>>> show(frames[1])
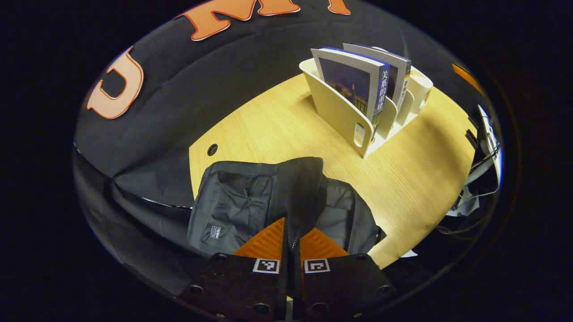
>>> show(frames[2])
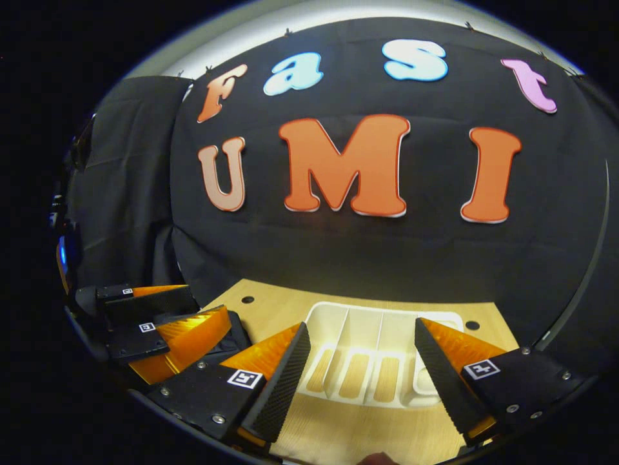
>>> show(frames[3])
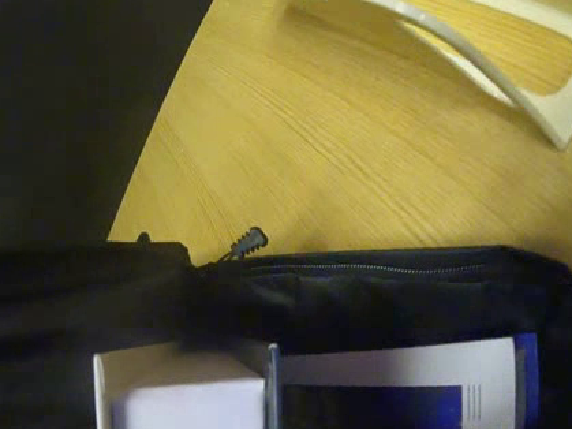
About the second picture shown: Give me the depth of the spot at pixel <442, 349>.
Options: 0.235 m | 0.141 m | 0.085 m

0.085 m

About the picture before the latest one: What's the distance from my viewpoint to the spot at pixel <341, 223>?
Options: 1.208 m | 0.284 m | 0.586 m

0.586 m

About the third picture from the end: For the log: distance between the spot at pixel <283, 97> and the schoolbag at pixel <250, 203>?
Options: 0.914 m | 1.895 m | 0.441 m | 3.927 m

0.441 m

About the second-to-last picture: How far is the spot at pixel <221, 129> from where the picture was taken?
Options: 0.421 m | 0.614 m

0.614 m

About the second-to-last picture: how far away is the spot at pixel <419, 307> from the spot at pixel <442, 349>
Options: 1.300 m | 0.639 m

0.639 m

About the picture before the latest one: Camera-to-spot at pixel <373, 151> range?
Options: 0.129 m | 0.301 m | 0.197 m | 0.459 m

0.459 m

